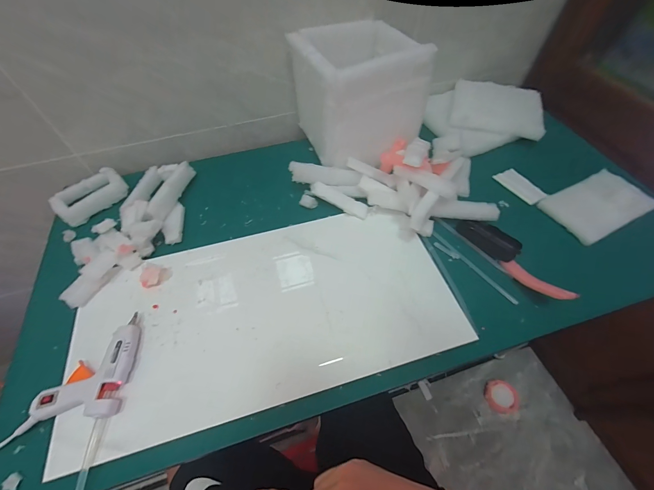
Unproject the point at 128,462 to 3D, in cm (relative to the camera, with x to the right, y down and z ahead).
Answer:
(-24.9, 27.4, 36.9)

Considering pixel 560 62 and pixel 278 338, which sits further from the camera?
pixel 560 62

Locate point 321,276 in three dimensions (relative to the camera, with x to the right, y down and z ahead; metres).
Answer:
(-0.010, 0.055, 0.515)

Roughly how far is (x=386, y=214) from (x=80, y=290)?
552mm

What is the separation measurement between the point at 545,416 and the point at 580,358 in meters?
0.236

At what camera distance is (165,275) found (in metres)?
0.512

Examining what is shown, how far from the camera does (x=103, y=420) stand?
391 millimetres

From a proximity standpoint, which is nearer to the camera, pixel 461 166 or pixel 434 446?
pixel 461 166

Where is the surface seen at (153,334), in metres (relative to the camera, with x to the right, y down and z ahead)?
(-0.271, 0.140, 0.458)

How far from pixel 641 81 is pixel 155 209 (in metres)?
1.129

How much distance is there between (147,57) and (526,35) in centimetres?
90.1

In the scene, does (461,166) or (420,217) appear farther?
(461,166)

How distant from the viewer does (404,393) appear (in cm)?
109.6

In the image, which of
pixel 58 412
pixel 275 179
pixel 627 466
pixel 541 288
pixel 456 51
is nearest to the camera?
pixel 58 412

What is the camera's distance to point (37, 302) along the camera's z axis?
489 millimetres

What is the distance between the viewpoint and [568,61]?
0.756 m

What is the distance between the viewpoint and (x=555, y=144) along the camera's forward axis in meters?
0.688

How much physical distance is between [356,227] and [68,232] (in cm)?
57.7

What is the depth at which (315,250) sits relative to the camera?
1.802 feet

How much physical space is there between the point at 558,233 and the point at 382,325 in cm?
40.9

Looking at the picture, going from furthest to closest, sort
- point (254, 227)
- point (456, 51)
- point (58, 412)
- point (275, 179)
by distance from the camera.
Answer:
point (456, 51)
point (275, 179)
point (254, 227)
point (58, 412)

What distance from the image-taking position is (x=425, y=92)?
0.557 metres

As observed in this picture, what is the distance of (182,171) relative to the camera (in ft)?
2.091
